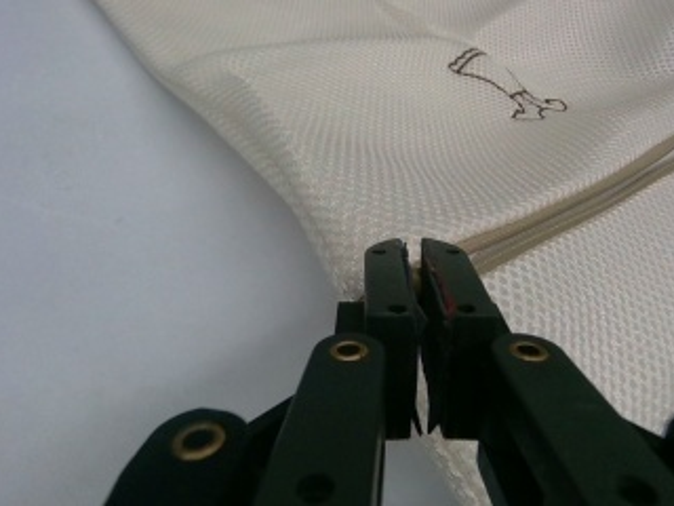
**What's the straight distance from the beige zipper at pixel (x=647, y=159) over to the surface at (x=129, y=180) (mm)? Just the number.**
265

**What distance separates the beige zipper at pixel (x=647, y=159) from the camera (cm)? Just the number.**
23.0

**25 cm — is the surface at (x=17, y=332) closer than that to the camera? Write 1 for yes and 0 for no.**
1

